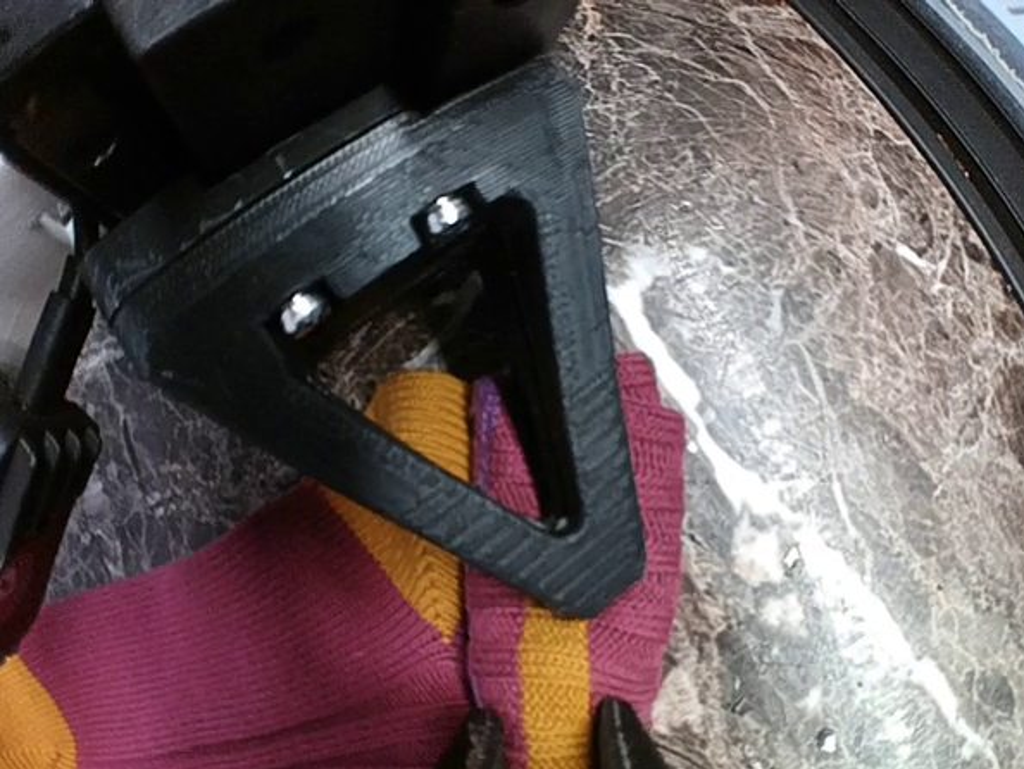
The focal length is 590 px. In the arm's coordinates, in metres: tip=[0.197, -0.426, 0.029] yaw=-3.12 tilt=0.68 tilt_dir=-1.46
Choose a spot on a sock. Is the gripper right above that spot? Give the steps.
Sock: at (542, 671)
Spot straight below the gripper: (557, 710)
Error right in the picture: about -0.001 m
Error up in the picture: about 0.012 m
Picture right, in the arm's axes = (cos(yaw), sin(yaw)) = (cos(-3.12), sin(-3.12)) = (-1.000, -0.022)
Picture up, in the arm's axes = (-sin(yaw), cos(yaw)) = (0.022, -1.000)
Move = error right * picture right + error up * picture up = -0.001 * (-1.000, -0.022) + 0.012 * (0.022, -1.000) = (0.001, -0.012) m
New position = tip + move = (0.197, -0.426) + (0.001, -0.012) = (0.198, -0.438) m
Length of the move = sqrt(0.001^2 + (-0.012)^2) = 0.012 m
Lined up (within 0.02 m)? 0.012 < 0.02, so yes
